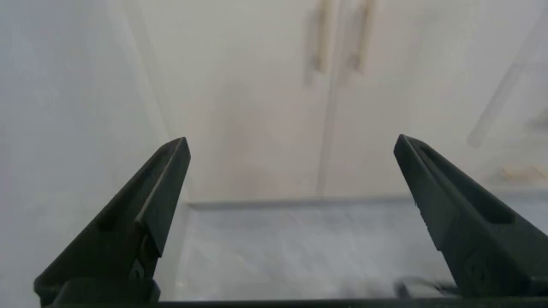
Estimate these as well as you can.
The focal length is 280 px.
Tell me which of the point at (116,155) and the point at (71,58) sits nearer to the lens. The point at (71,58).
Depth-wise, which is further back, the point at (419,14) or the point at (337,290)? The point at (337,290).
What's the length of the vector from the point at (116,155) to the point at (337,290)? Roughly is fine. Approximately 0.69 meters.
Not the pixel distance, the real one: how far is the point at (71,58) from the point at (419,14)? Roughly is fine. Approximately 0.63 meters.
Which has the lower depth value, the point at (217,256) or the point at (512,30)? The point at (512,30).
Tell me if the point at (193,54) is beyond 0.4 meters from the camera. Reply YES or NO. YES.
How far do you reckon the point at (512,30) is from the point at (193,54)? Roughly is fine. Approximately 0.67 meters.
